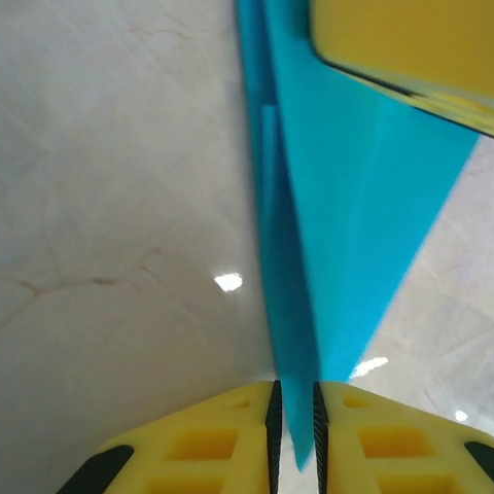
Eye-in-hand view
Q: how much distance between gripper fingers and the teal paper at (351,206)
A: 48 mm
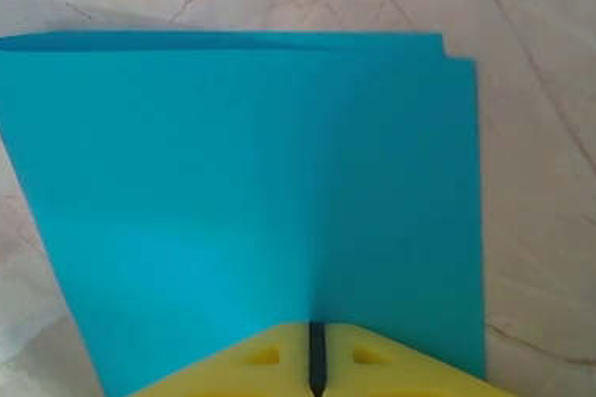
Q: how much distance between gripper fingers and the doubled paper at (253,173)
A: 31 mm
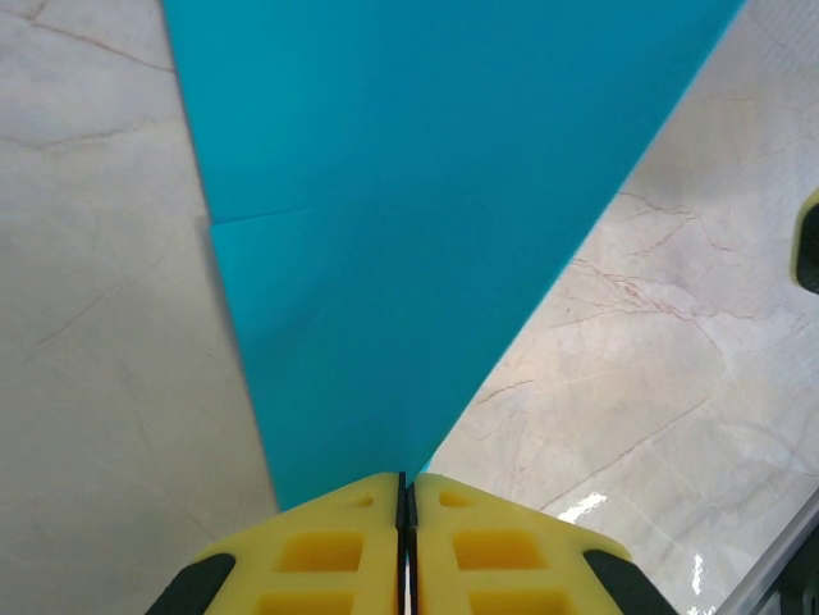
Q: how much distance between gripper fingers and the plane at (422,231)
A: 55 mm
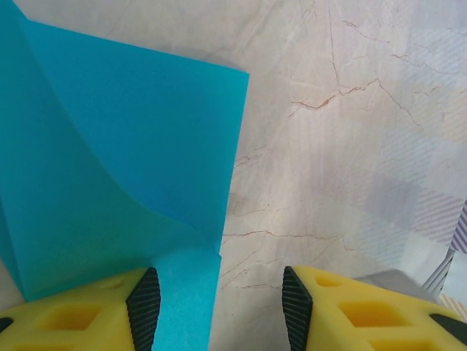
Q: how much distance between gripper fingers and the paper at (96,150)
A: 51 mm
